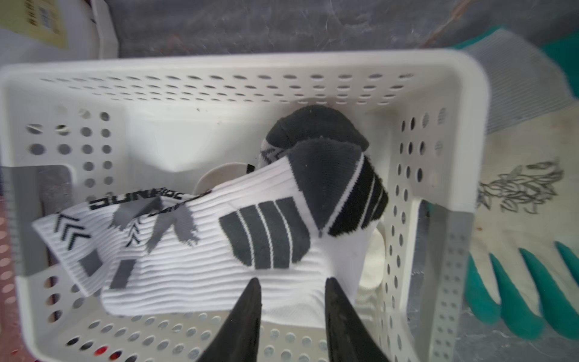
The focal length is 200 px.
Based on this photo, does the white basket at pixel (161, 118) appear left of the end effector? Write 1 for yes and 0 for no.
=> 1
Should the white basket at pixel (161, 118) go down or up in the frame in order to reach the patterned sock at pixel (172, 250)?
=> Down
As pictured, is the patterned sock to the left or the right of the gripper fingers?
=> Left
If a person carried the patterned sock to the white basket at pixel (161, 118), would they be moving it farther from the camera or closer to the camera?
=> Farther
